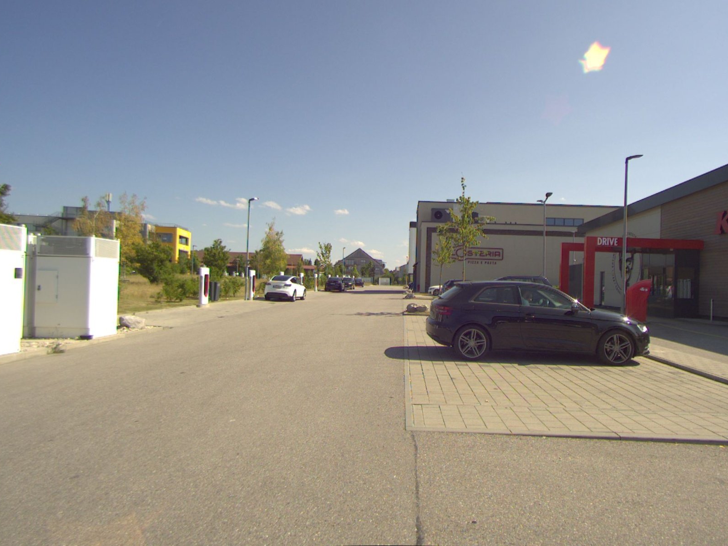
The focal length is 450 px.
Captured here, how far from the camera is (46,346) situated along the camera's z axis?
9.19 meters

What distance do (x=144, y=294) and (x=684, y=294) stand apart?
1097 inches

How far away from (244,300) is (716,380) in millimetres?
22504

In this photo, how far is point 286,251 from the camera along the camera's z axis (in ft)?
227

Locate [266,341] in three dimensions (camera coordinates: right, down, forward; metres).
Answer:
(-2.10, 1.43, 9.85)

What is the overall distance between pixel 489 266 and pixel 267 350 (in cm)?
3814

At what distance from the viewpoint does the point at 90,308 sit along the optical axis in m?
10.7

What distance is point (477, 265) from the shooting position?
44121 mm

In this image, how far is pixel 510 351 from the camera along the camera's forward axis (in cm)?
866

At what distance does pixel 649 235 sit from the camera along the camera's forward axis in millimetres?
23488

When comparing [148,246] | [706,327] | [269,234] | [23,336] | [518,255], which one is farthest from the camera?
[269,234]

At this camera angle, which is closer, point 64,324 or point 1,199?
point 64,324

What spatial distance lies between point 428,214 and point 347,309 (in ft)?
102

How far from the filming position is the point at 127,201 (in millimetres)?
51088

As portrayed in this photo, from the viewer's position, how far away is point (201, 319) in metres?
15.4

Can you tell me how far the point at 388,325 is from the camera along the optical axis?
13.0m

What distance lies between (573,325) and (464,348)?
204 centimetres

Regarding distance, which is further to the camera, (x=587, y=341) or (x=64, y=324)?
(x=64, y=324)

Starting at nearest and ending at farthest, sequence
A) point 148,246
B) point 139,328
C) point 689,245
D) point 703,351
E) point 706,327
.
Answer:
point 703,351
point 139,328
point 706,327
point 689,245
point 148,246

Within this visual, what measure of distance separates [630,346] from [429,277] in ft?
120

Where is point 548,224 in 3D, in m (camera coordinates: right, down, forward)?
(18.30, -4.68, 43.57)

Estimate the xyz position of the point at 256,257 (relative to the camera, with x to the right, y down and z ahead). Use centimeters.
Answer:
(-1533, -211, 6541)

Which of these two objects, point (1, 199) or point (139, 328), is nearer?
point (139, 328)
